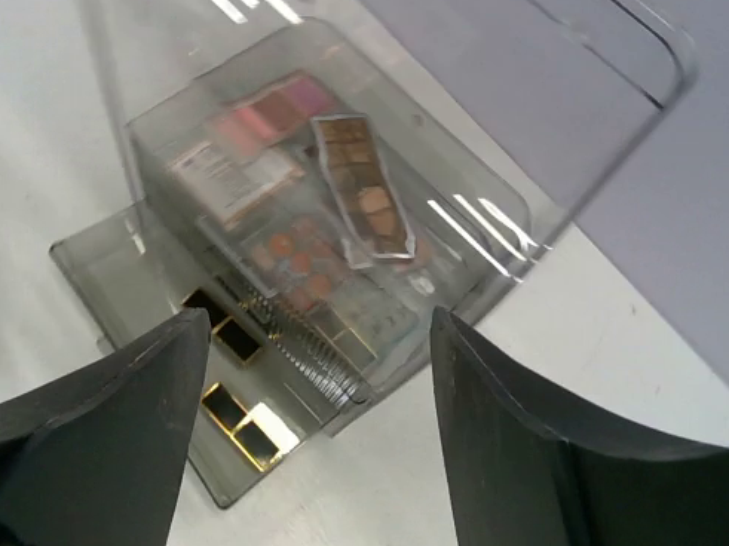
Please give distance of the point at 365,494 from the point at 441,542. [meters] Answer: Approx. 0.071 meters
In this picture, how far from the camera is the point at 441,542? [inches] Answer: Approx. 18.6 inches
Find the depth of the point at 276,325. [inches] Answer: Approx. 16.4 inches
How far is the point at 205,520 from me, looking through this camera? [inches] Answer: Approx. 17.4 inches
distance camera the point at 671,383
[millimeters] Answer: Approx. 578 millimeters
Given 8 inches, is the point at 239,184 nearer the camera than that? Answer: Nope
